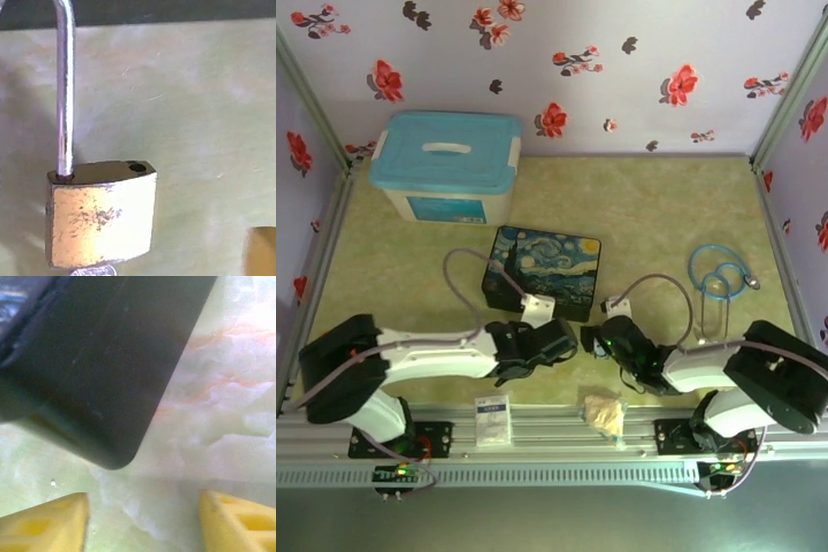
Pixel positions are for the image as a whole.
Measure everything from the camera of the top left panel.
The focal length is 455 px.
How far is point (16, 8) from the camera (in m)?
0.138
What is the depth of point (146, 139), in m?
0.145
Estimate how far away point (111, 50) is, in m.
0.151
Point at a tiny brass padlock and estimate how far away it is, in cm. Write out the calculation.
Pixel: (100, 214)
Opposite edges: (46, 214), (153, 214)
Size in the image = 153 − 46 = 107 px
Actual size ≈ 3.1 cm
Depth = focal length × actual size ÷ size in the image = 455 × 3.1 ÷ 107 = 13.2 cm
